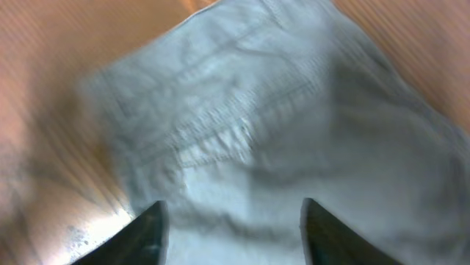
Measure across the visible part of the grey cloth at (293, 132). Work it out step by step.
Real size ≈ 33.6 cm
Edge pixels: (106, 132), (463, 132)
Size in pixels = 463 - 106 = 357 px
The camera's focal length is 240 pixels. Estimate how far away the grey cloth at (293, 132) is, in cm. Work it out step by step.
Depth = focal length × real size / size in pixels = 240 × 33.6 / 357 = 22.6 cm
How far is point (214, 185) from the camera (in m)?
0.221
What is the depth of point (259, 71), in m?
0.228
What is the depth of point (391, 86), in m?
0.225
